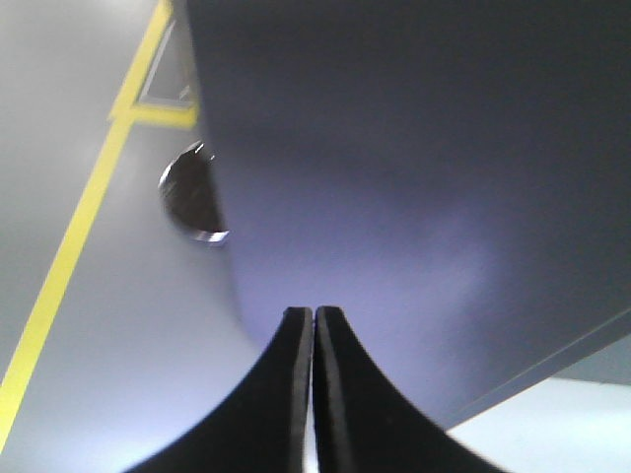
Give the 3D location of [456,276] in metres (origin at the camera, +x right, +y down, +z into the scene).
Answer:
(0.125, 0.050, 0.435)

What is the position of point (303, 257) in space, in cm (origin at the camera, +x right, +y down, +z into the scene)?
(-1.7, 4.2, 55.5)

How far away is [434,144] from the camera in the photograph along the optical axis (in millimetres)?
329

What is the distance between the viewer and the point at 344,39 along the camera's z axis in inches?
11.30

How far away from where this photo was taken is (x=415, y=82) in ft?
0.969

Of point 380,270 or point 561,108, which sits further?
point 380,270

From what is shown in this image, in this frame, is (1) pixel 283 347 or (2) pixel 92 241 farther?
(2) pixel 92 241

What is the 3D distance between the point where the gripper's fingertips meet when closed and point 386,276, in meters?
0.382

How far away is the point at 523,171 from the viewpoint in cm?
31.5

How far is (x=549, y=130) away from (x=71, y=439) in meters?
1.087

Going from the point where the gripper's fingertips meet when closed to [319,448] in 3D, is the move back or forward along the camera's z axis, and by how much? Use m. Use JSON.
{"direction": "back", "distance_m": 0.028}

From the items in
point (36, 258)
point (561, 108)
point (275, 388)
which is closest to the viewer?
point (275, 388)

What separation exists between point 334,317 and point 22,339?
116.1 cm

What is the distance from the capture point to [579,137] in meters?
0.275

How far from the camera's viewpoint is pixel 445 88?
0.961 ft

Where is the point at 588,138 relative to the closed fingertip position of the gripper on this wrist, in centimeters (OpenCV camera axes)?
(15.0, -7.6, 15.2)

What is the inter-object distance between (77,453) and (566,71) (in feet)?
3.644

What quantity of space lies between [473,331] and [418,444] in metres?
0.461

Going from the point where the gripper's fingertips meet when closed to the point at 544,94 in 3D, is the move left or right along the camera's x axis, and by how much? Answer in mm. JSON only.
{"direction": "right", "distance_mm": 124}

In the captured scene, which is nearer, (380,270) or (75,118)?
(380,270)

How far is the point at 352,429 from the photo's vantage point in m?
0.068

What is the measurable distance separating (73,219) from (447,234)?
88.0 cm

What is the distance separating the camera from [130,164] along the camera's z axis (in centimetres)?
106.9

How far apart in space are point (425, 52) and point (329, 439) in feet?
0.813

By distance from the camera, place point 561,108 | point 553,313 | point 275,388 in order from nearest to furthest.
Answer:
point 275,388 → point 561,108 → point 553,313

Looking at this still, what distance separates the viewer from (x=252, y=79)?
338 millimetres

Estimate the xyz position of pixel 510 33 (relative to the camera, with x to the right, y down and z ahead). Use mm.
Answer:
(100, -98, 253)
